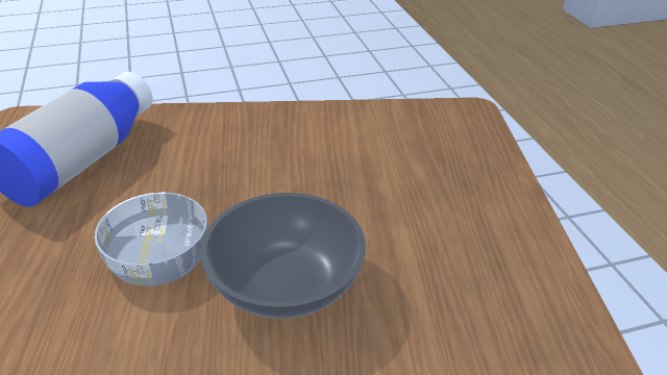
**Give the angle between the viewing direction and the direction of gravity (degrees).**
around 52 deg

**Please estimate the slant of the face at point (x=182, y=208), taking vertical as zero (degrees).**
around 9 deg

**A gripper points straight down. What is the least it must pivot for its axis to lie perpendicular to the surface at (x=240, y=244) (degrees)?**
around 49 deg

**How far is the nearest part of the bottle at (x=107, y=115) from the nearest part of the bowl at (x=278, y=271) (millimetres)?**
around 113 mm

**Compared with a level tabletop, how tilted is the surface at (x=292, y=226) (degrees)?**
around 51 deg

